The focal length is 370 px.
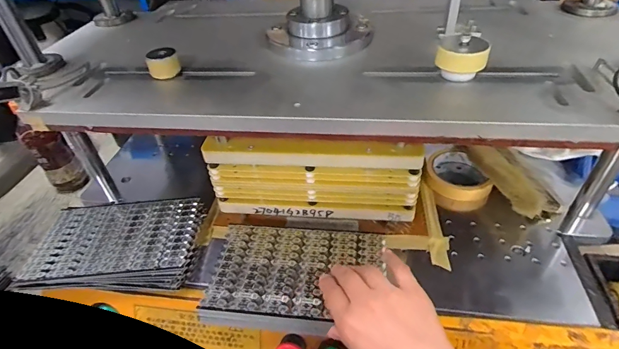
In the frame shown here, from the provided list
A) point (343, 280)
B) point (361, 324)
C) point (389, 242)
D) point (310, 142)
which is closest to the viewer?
point (361, 324)

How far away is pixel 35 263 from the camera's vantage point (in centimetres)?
43.6

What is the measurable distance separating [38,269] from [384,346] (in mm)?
404

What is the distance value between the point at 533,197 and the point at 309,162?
28.7cm

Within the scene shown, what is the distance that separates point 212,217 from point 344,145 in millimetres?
229

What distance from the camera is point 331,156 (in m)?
0.41

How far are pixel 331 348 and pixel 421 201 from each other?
0.23 metres

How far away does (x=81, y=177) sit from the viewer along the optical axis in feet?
2.31

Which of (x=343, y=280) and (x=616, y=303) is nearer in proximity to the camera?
(x=343, y=280)

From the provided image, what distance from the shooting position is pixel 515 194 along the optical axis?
47.1 centimetres

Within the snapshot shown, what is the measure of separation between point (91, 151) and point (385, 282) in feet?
1.53

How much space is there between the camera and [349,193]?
0.43 m

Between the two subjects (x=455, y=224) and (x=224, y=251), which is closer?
(x=224, y=251)

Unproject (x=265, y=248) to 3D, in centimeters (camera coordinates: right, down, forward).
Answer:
(-5.2, 8.7, 43.3)

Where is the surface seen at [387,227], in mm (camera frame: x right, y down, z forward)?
(101, 68, 480)

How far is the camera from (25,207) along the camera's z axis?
675 mm

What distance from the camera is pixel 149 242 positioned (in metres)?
0.45

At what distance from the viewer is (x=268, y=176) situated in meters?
0.43

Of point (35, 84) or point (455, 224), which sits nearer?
point (35, 84)

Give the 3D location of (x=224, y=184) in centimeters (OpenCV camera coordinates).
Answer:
(-10.4, 1.2, 45.2)

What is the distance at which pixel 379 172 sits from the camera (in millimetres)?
413

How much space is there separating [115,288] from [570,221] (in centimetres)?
57.7

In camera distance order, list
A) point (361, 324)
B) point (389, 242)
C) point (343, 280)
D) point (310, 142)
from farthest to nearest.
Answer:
point (389, 242) → point (310, 142) → point (343, 280) → point (361, 324)
